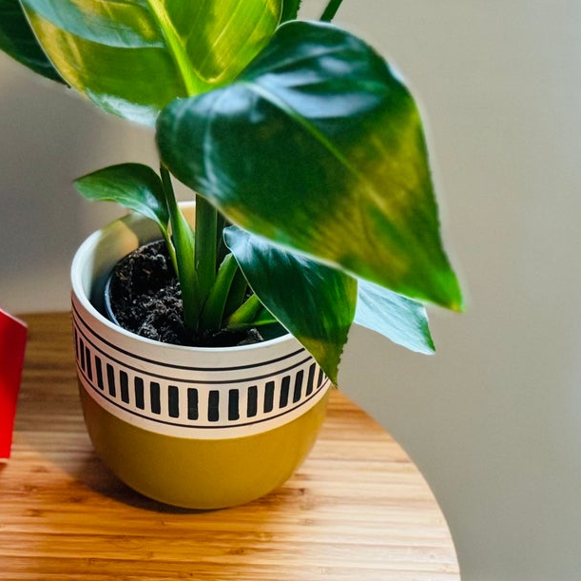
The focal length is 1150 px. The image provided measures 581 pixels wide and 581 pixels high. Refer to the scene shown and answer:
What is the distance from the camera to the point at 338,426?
2.83ft

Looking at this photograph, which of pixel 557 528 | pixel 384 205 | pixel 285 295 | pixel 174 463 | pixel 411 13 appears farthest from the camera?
pixel 557 528

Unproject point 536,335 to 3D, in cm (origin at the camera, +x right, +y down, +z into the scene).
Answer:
(23, 4, 113)

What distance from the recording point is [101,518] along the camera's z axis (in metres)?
0.75

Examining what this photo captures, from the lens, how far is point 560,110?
3.31 feet

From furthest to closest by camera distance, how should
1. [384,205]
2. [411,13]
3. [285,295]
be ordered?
[411,13], [285,295], [384,205]

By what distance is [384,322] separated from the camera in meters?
0.66

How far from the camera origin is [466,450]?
1.20m

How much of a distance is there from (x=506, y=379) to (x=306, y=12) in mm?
413

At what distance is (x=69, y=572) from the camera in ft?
2.33

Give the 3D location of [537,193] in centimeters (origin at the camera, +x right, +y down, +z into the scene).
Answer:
(21, -8, 105)

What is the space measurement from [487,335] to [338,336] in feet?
1.78

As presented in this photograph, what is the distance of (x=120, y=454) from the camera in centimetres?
73

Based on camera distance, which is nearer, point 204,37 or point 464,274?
point 204,37

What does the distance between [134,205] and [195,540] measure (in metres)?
0.22

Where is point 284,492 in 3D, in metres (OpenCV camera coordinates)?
(0.00, 0.14, 0.79)

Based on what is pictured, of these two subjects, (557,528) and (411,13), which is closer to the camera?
(411,13)

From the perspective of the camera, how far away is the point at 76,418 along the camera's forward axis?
83 centimetres

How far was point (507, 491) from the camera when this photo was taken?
123 centimetres

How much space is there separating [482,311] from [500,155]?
6.2 inches

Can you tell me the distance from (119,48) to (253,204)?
0.16 meters

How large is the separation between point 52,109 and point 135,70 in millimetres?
398
